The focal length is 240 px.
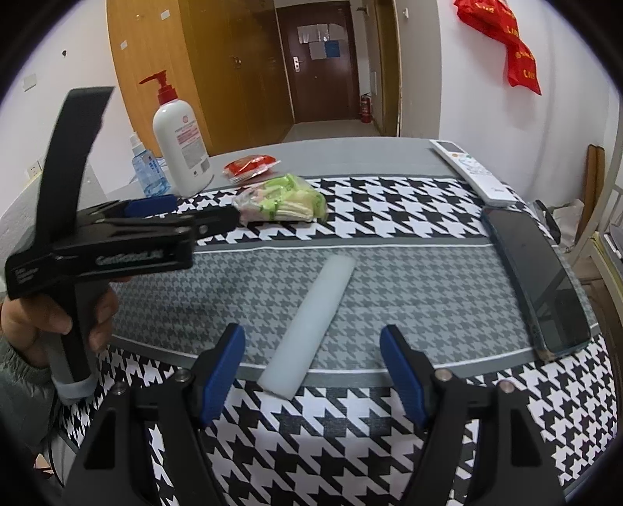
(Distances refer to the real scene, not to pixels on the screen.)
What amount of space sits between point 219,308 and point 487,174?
341mm

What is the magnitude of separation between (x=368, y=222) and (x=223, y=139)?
1.525m

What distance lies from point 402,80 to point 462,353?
1936 mm

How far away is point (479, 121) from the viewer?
832mm

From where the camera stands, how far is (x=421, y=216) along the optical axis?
21.5cm

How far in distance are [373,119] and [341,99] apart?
62.3 cm

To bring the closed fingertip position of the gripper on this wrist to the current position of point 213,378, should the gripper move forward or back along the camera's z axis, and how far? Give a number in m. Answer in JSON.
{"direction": "back", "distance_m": 0.055}

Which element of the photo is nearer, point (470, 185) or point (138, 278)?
point (138, 278)

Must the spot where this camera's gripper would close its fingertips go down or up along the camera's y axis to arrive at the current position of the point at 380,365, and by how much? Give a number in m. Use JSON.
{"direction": "down", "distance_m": 0.023}

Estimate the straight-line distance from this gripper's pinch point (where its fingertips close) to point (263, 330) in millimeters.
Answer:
42

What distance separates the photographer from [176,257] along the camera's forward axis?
105mm

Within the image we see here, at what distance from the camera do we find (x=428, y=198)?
0.234 m

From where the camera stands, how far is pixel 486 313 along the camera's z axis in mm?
135

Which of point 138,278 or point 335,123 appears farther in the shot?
point 335,123

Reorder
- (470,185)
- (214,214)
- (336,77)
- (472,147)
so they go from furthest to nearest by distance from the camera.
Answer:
(336,77) > (472,147) > (470,185) > (214,214)

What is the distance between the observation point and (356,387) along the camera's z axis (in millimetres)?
121

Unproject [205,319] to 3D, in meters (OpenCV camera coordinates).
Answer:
(-0.080, 0.041, 0.165)

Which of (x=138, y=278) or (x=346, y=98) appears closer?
(x=138, y=278)

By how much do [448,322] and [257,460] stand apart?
145 millimetres

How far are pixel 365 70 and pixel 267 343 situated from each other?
3.820 meters

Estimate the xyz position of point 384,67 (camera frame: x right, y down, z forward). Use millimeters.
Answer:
(741, -2021, 1733)

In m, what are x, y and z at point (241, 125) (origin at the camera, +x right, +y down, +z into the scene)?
(-0.552, -1.088, 1.584)

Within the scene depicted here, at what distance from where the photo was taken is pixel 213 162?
0.400m

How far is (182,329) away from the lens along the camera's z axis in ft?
0.525

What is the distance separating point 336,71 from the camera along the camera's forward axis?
2.613 metres

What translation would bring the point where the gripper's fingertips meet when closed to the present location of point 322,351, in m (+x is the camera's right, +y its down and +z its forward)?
(0.006, 0.016, 0.010)

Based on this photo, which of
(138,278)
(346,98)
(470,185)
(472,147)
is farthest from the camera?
(346,98)
